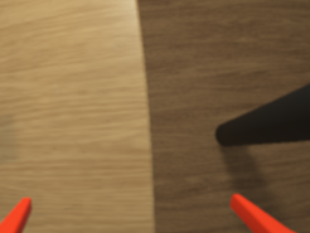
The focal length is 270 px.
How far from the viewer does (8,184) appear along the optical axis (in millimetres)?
220

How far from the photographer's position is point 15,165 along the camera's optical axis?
0.728 ft

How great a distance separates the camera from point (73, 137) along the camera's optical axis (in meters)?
0.224

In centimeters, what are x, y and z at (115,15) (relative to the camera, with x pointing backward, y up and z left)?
(-23.7, 9.2, 3.3)

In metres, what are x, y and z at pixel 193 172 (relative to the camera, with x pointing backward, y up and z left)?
(-1.006, -0.203, -0.147)

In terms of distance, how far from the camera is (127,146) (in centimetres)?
22.3

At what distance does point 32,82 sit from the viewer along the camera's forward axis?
0.231 metres

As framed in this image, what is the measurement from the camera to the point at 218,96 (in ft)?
3.407

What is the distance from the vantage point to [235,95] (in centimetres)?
103.8

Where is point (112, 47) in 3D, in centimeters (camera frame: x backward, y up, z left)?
(-23.3, 6.1, 3.6)

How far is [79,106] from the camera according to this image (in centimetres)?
22.8

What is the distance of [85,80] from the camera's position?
230 mm
